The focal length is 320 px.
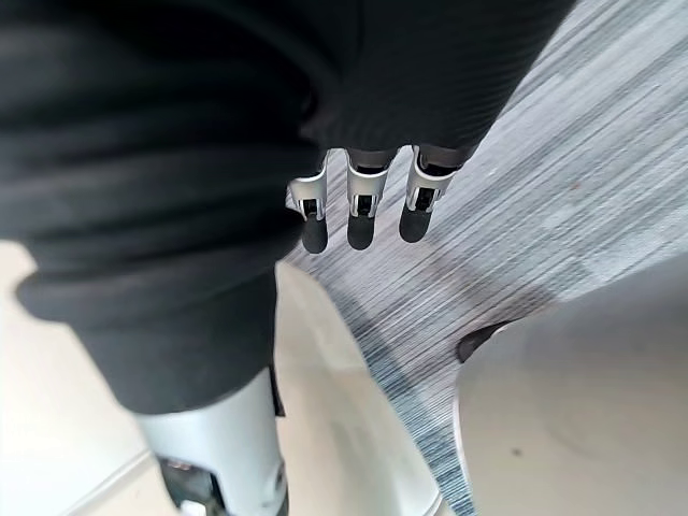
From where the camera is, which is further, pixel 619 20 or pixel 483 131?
pixel 619 20

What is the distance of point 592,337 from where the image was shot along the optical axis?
11.8 centimetres

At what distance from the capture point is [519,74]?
70mm

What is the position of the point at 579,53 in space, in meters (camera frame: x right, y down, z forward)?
(0.400, -0.359, 0.527)

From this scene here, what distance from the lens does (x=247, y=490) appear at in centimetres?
7.0

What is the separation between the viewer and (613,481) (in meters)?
0.096

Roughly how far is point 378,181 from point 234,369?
4.54 inches

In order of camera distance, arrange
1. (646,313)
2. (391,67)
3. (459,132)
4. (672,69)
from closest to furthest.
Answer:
(391,67)
(459,132)
(646,313)
(672,69)

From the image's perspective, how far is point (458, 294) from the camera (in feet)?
1.748

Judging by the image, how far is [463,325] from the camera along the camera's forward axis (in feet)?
1.710

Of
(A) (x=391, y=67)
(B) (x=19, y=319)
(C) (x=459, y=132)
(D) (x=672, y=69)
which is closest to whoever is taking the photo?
(A) (x=391, y=67)

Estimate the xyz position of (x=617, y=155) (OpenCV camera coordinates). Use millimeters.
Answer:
(419, -173, 482)

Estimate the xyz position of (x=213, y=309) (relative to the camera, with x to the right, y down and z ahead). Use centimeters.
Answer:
(-2.1, 0.7, 5.7)

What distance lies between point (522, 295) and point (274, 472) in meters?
0.517

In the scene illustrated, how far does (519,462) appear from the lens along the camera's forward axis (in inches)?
4.79

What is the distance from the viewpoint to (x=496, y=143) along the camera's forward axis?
55.5 cm

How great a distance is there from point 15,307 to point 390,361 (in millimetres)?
476

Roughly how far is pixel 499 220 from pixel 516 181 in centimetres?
7.1

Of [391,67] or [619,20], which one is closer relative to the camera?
[391,67]

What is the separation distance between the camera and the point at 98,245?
4.7 centimetres

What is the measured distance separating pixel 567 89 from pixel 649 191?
206 mm

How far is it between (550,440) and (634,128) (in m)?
0.586

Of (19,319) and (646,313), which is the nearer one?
(646,313)
